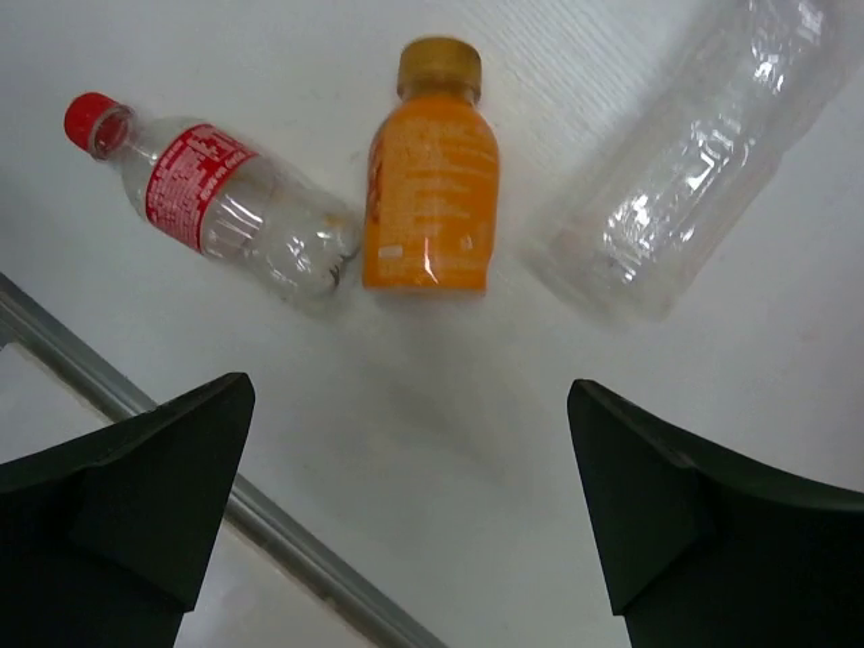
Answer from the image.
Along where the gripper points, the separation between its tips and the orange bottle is 12.0 cm.
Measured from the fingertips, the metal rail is 27.4 cm away.
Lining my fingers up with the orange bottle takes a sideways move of 0.6 cm to the right.
